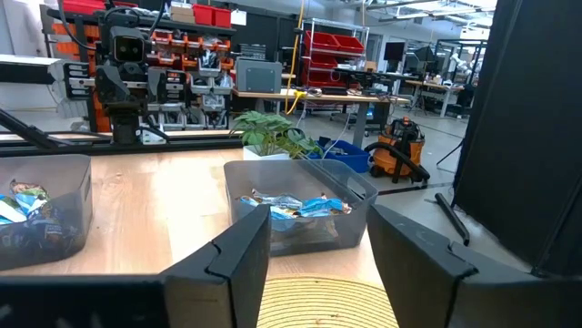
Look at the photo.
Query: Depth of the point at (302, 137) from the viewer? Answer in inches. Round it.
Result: Depth: 22 inches.
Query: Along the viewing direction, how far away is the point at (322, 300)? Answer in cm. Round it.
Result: 31 centimeters or so.
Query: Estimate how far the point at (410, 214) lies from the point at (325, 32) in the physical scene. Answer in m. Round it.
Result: Estimated: 3.47 meters.
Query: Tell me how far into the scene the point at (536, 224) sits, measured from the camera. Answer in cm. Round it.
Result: 167 centimeters or so.
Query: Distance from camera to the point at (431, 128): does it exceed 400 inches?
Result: no
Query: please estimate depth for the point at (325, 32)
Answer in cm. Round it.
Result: About 462 centimeters.
